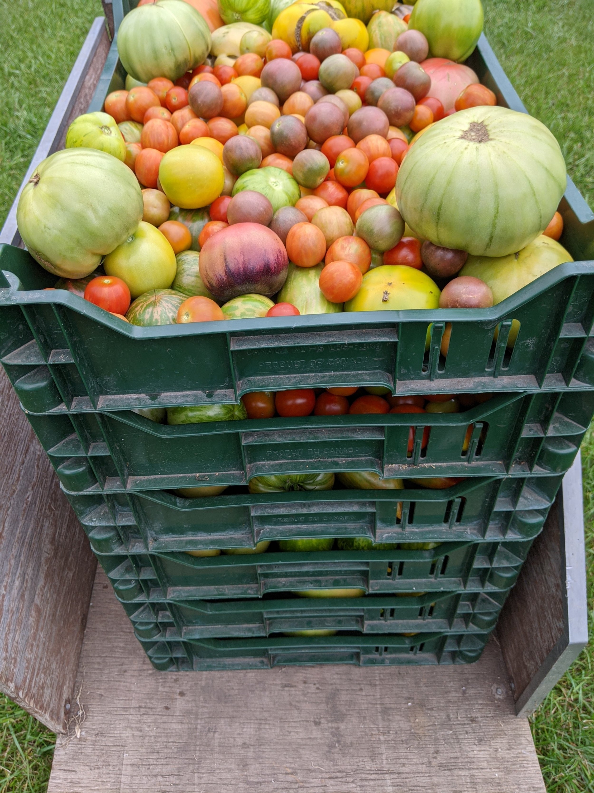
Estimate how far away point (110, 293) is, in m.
0.495
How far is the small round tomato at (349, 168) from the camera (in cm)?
59.1
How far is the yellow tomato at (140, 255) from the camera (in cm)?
53.2
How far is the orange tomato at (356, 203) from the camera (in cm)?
58.2
